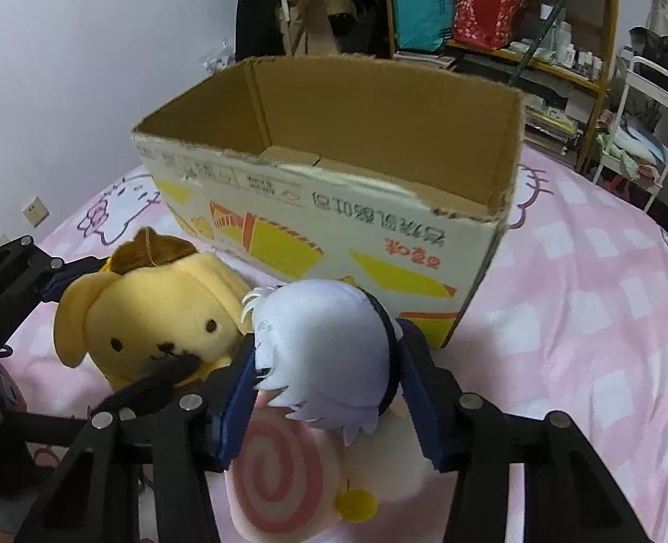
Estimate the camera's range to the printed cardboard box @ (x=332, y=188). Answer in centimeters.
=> 11.6
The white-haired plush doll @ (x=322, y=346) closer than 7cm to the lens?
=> nope
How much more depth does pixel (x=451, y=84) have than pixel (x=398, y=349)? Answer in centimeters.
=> 6.2
